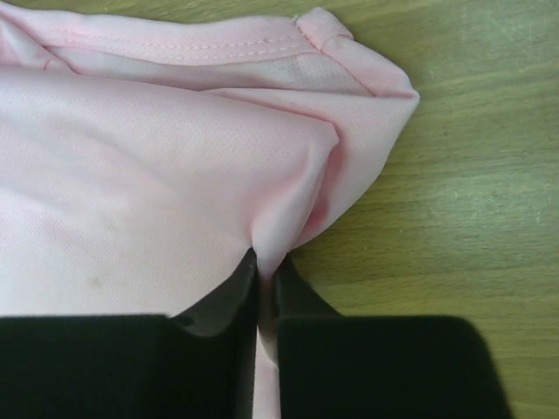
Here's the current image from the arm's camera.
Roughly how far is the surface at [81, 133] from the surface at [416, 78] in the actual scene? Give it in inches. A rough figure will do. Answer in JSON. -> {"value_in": 5}
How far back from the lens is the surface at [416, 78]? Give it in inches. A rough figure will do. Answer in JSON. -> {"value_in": 4}
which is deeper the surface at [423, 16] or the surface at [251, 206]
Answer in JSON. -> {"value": "surface at [251, 206]"}
